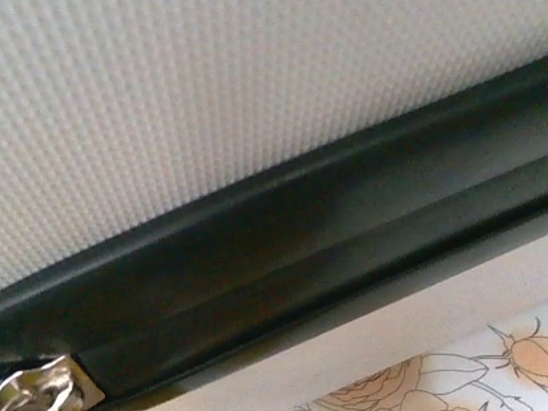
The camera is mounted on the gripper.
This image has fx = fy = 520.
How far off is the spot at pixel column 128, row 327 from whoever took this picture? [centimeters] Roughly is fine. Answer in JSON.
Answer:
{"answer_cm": 7}
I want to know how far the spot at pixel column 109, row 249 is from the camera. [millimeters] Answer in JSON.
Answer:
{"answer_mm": 63}
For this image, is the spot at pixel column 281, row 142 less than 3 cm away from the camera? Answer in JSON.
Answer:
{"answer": false}
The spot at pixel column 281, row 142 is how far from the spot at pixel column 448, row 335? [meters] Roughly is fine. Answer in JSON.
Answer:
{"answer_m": 0.12}
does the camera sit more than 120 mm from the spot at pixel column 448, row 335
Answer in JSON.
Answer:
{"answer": true}
